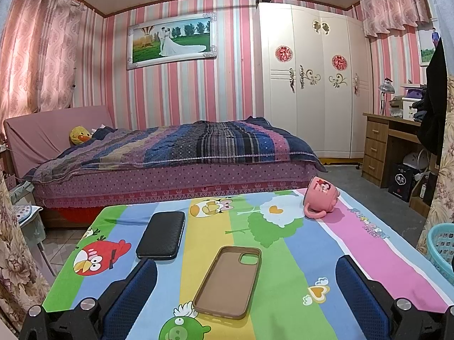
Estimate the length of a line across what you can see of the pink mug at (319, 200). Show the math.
Actual span: about 7.6 cm
Edge pixels: (304, 193), (334, 207)
Span in the image = sqrt((334 - 304)^2 + (207 - 193)^2) = 33 px
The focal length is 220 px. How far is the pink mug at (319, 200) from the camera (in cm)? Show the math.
Depth = focal length * actual span / span in the image = 220 * 7.6 / 33 = 50.7 cm
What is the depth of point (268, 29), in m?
2.02
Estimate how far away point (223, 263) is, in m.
0.35
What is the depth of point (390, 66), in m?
1.94
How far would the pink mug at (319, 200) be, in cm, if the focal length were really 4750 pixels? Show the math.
Depth = focal length * actual span / span in the image = 4750 * 7.6 / 33 = 1093.9 cm
